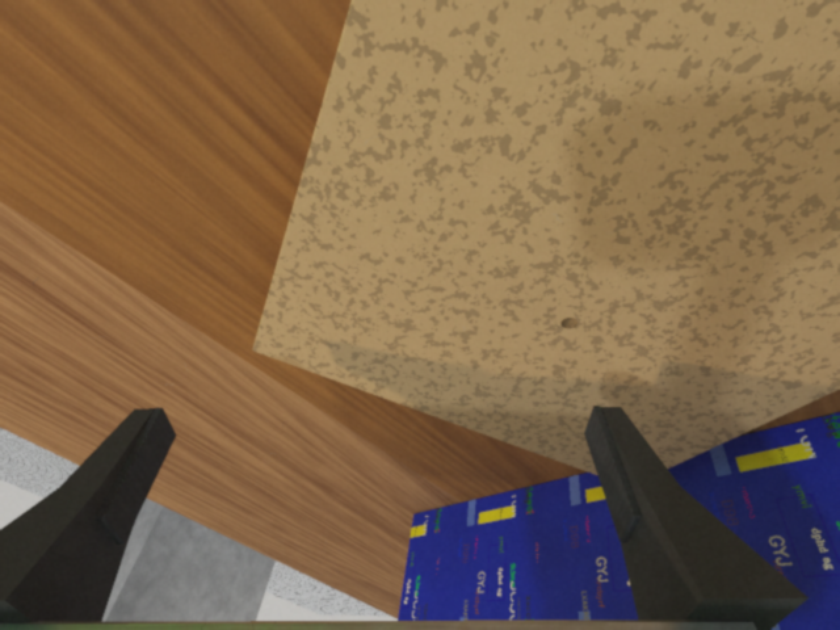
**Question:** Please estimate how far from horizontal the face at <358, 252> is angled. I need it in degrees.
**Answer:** 0

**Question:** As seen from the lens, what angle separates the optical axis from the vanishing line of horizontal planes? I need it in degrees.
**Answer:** 42

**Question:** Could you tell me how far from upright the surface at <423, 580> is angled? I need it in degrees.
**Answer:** 0

